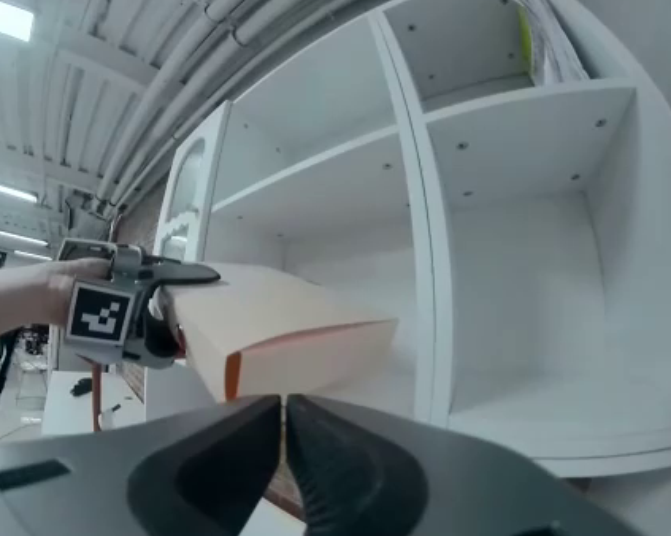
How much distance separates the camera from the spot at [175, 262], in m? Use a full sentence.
The estimated depth of the spot at [175, 262] from the camera is 0.242 metres.
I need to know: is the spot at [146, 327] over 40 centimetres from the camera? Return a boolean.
False
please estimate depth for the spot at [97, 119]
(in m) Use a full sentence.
The distance from the camera to the spot at [97, 119] is 1.253 metres.
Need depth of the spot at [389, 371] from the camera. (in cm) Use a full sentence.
The range from the camera to the spot at [389, 371] is 44.4 centimetres.
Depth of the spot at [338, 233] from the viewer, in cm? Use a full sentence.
In this image, the depth of the spot at [338, 233] is roughly 56.6 centimetres.
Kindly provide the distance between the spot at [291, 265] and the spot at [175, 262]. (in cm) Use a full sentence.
As the crow flies, the spot at [291, 265] to the spot at [175, 262] is 38.1 centimetres.
